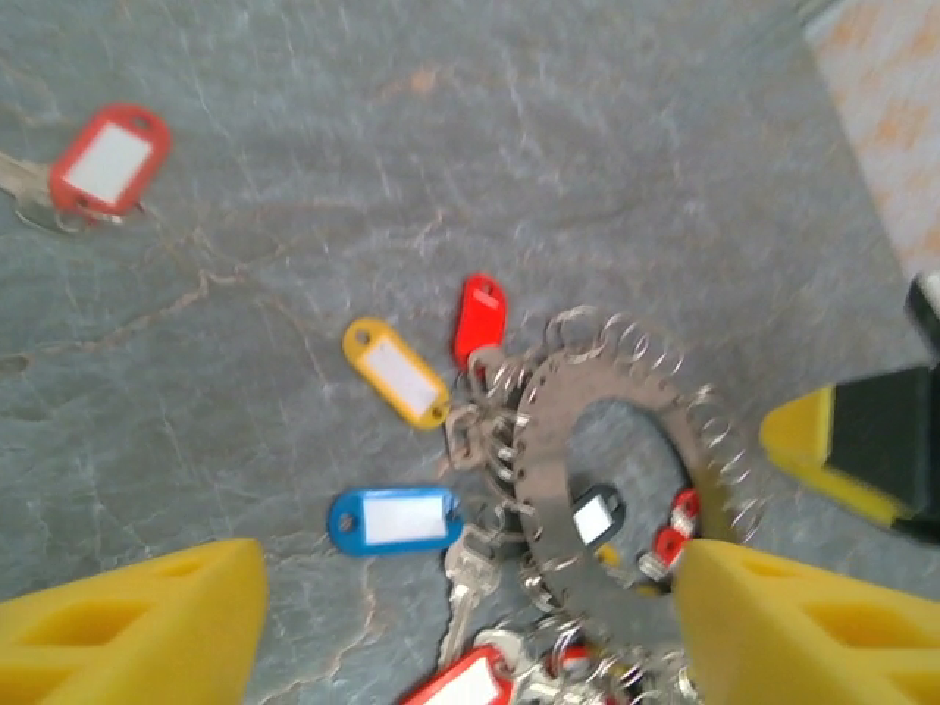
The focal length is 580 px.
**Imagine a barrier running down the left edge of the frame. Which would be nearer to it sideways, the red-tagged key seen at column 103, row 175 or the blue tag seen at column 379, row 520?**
the red-tagged key

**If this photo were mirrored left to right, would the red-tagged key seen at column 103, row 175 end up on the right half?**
yes

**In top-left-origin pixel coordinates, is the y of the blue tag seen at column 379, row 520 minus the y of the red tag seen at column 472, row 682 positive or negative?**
negative

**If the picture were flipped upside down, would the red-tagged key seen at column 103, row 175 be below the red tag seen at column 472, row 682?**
yes

